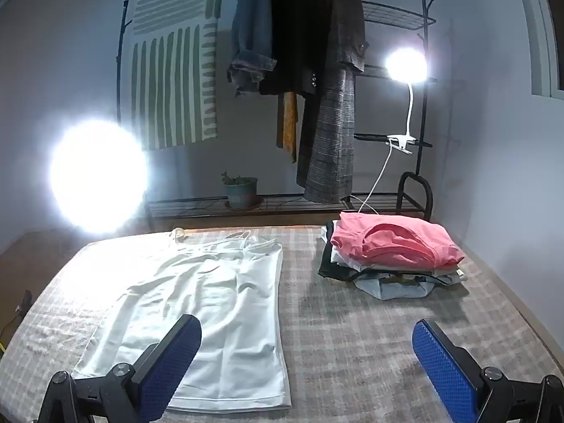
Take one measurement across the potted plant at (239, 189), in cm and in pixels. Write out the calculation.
Actual size ≈ 13.1 cm
Edges: (226, 190), (256, 188)
Apparent size = sqrt((256 - 226)^2 + (190 - 188)^2) = 30 px
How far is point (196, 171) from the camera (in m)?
1.454
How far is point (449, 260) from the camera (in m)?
0.440
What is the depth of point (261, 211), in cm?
107.9
